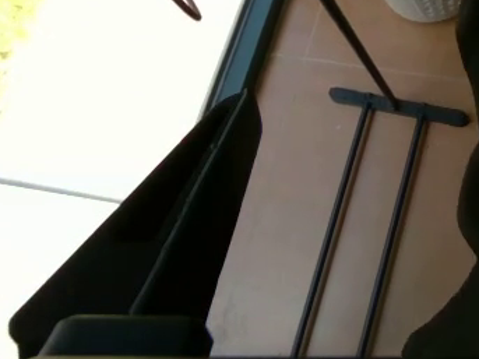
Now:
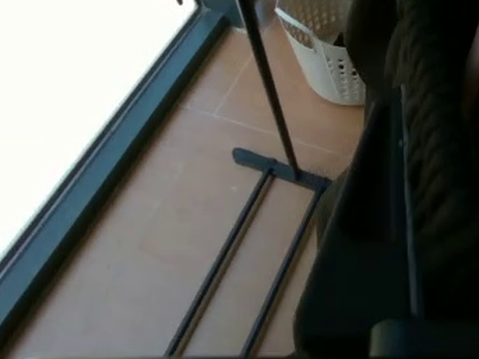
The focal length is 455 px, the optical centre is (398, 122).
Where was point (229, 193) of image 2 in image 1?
[335, 133]
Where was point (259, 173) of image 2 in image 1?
[358, 109]
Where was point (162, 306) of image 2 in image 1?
[300, 245]
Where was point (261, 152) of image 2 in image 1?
[357, 88]
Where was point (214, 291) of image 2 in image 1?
[341, 226]
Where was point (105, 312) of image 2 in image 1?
[254, 254]
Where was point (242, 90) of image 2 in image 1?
[325, 27]
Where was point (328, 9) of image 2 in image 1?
out of view
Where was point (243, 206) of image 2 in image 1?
[351, 144]
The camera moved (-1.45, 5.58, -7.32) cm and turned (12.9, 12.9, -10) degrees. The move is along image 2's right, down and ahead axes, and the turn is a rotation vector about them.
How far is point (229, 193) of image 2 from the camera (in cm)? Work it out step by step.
In image 1: (335, 133)
Lens distortion: small
With the camera's turn undone = (335, 133) rotated by (-12.9, -12.9, 10) degrees = (211, 220)
Disparity in y = 220 - 193 = 27 px
Pixels from centre = 220 - 122 = 98 px
Depth = (focal length × move down - pixels from centre × move ahead) / disparity = (455 × 5.58 - 98 × (-7.32)) / 27 = (2538.9 - (-717.36)) / 27 = 3256.26 / 27 = 120.6 cm
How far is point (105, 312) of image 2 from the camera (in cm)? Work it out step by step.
In image 1: (254, 254)
Lens distortion: too large to triangulate
Depth by eye ≈ 104.6 cm
